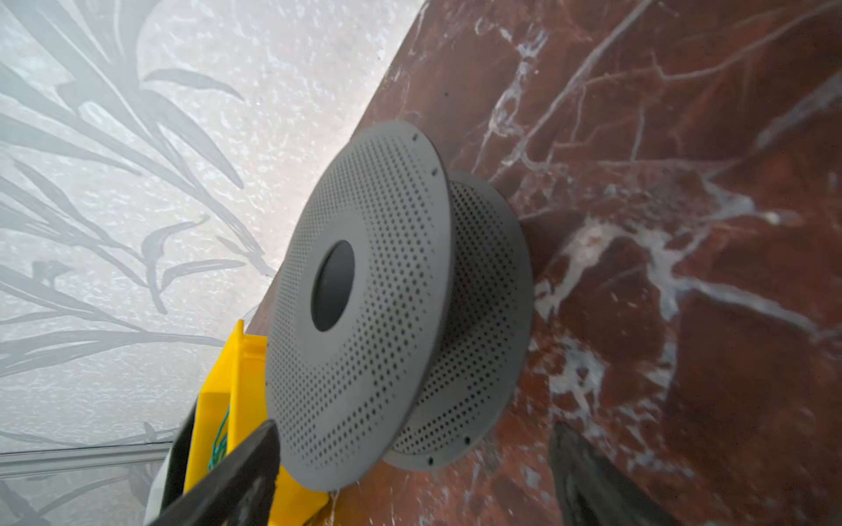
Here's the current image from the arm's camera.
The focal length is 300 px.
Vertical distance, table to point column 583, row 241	0 centimeters
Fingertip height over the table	8 centimeters
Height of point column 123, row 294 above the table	18 centimeters
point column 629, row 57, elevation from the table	0 centimeters
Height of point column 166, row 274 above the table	13 centimeters
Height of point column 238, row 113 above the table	12 centimeters
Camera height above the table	15 centimeters
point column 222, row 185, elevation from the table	11 centimeters
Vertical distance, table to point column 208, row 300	6 centimeters
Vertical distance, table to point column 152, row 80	20 centimeters
